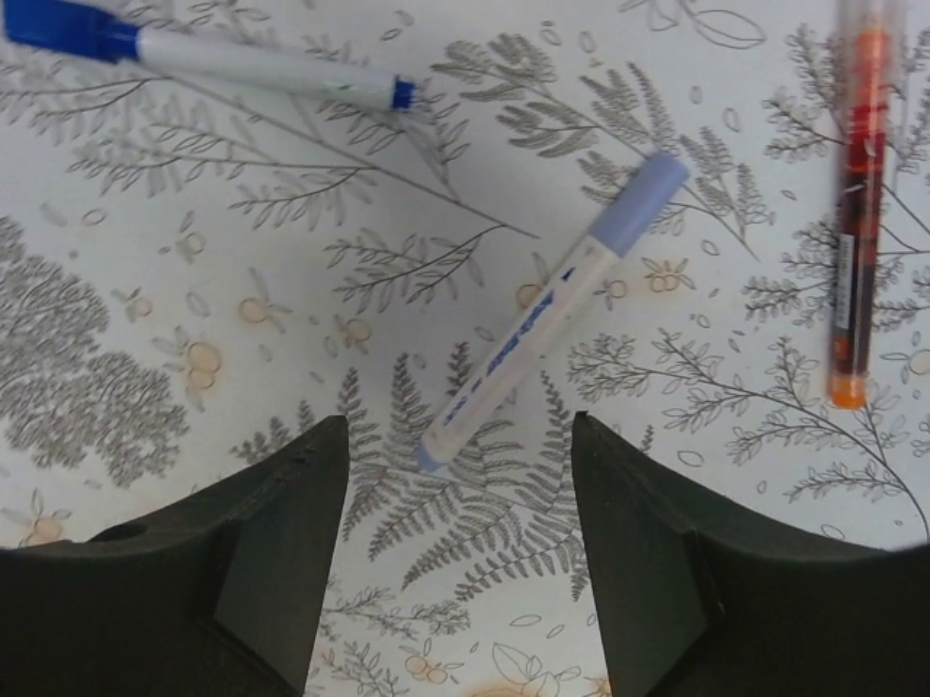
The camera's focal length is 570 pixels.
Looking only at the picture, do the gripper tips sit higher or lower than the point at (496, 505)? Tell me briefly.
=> In the picture, the gripper tips appear higher than the point at (496, 505).
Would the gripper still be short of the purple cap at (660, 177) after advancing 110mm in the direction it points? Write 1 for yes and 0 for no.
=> 0
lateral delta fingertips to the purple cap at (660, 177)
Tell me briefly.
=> Probably 58mm to the right.
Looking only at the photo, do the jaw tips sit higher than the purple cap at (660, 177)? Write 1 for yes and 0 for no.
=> 0.
